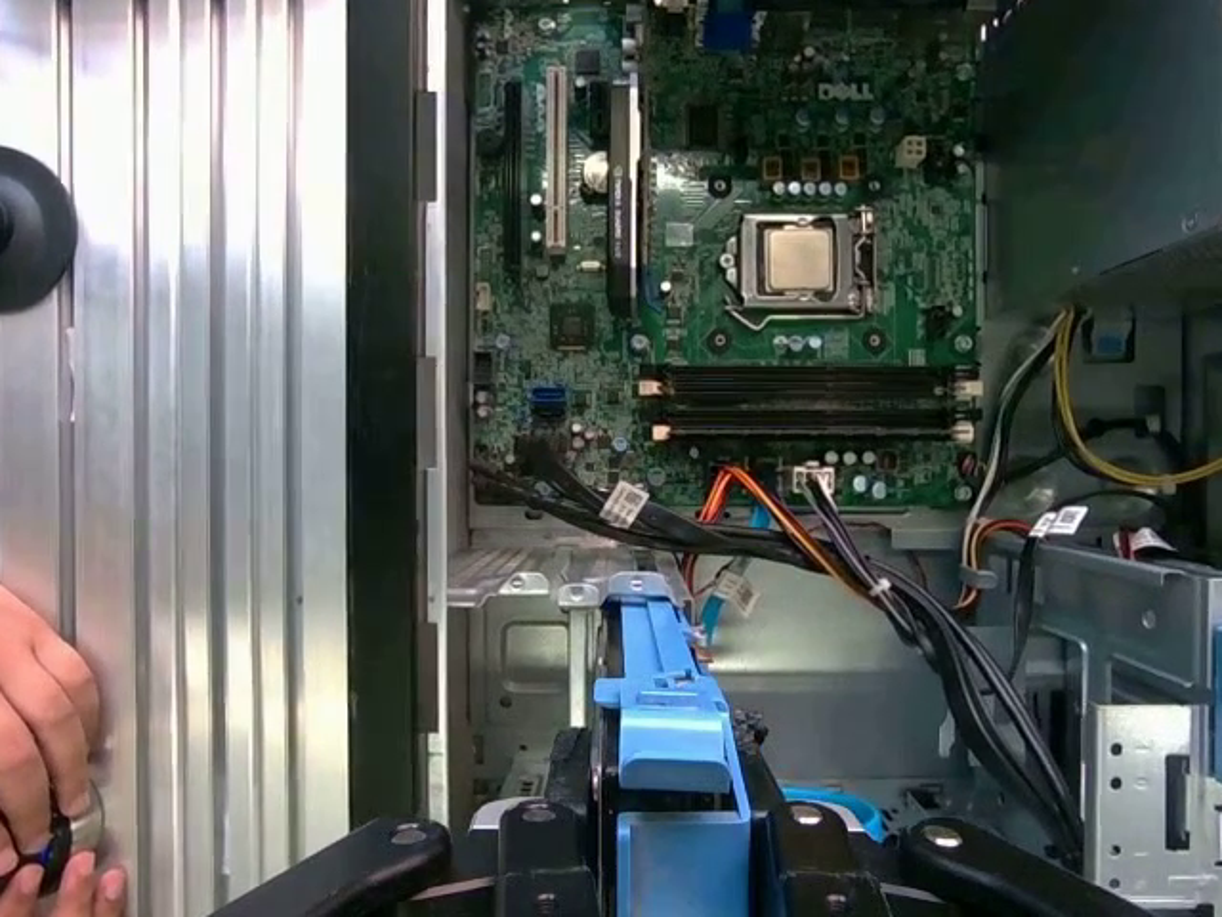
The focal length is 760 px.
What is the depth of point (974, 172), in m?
0.36
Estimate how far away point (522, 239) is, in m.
0.36
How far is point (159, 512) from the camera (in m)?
0.39
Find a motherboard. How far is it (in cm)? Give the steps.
Location: (728, 201)
Edges: (474, 255), (976, 255)
Apparent span = 976 − 474 = 502 px
Physical span ≈ 24.4 cm
Distance = focal length × physical span / apparent span = 760 × 24.4 / 502 = 36.9 cm
